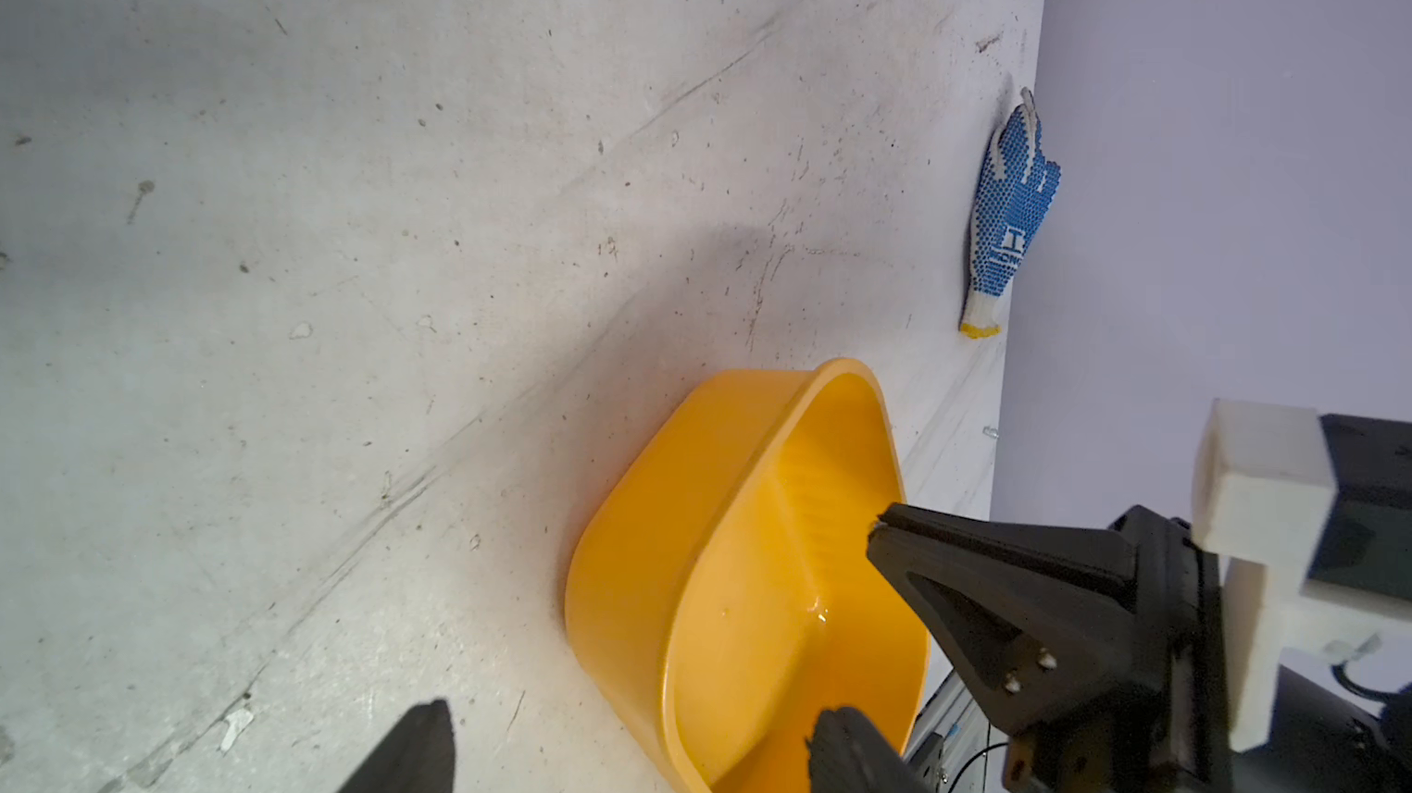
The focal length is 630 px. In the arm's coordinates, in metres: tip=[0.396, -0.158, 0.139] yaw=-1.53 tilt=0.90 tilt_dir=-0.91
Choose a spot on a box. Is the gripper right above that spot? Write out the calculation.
Box: at (635, 533)
Going straight down, the gripper lands at: (350, 582)
Offset right in the image ≈ 0.083 m
Offset up in the image ≈ 0.005 m
Image right, in the arm's axes = (cos(yaw), sin(yaw)) = (cos(-1.53), sin(-1.53)) = (0.041, -0.999)
Image up, in the arm's axes = (-sin(yaw), cos(yaw)) = (0.999, 0.041)
Move = offset right × image right + offset up × image up = 0.083 × (0.041, -0.999) + 0.005 × (0.999, 0.041) = (0.008, -0.083) m
Goal = tip + move = (0.396, -0.158) + (0.008, -0.083) = (0.404, -0.241) m
Length of the move = √(0.008² + (-0.083)²) = 0.083 m
Lined up (within 0.02 m)? 0.083 ≥ 0.02, so no
